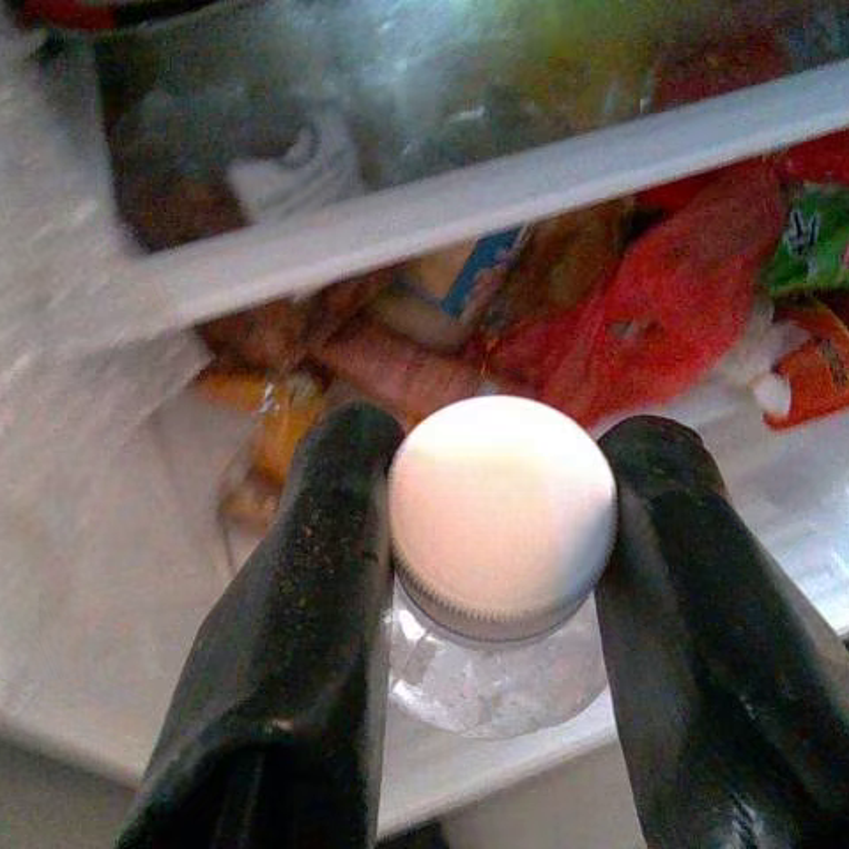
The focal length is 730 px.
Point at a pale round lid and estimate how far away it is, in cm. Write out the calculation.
Position in the image: (499, 485)
Edges: (503, 397), (503, 639)
Size in the image = 639 − 397 = 242 px
True size ≈ 2.9 cm
Depth = focal length × true size ÷ size in the image = 730 × 2.9 ÷ 242 = 8.7 cm
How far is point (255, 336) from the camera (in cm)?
37.1
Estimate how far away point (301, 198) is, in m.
0.34
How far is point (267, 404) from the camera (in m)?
0.40
